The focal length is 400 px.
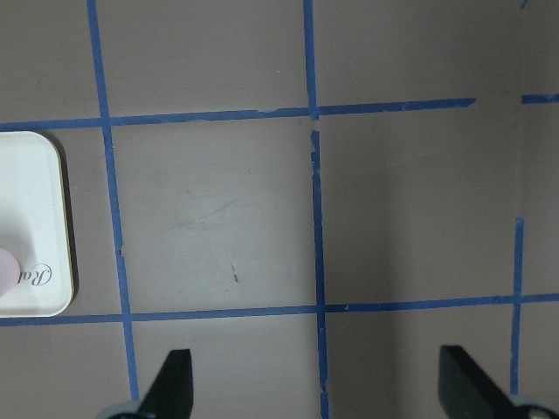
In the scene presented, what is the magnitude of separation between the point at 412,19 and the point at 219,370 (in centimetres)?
47.6

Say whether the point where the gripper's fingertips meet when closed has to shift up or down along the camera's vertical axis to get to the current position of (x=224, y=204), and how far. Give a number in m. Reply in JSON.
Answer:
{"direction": "up", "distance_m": 0.065}

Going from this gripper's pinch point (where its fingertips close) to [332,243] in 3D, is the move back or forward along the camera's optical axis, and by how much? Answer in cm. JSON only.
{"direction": "forward", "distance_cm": 32.8}

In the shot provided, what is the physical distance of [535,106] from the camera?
0.462 meters

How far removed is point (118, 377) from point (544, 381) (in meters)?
0.545

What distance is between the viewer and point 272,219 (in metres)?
0.484

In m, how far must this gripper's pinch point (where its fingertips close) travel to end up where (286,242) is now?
0.329

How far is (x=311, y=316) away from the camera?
0.503 metres

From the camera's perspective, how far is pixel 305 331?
0.506 meters

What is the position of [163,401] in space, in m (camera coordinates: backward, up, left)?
(-0.113, -0.053, 0.033)

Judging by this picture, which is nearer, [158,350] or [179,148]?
[179,148]

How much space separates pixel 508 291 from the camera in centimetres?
49.6

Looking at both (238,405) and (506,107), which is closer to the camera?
(506,107)

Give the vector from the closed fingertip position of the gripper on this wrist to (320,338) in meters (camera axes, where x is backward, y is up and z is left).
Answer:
(-0.347, -0.102, -0.035)

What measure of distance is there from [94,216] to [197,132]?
0.161 meters

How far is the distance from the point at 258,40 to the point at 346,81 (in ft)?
0.355

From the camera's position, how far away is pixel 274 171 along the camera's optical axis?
1.559 feet

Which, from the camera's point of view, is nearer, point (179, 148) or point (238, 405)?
point (179, 148)

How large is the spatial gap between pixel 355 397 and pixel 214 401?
7.12 inches

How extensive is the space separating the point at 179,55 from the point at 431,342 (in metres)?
0.459

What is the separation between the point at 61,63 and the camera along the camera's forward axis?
458 millimetres

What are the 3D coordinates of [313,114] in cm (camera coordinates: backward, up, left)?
(-46.5, 11.1, -3.6)

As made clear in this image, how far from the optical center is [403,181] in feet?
1.562

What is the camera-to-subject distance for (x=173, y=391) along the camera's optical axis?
122 millimetres

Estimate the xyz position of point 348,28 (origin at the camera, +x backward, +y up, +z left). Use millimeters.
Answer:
(-450, 203, -73)
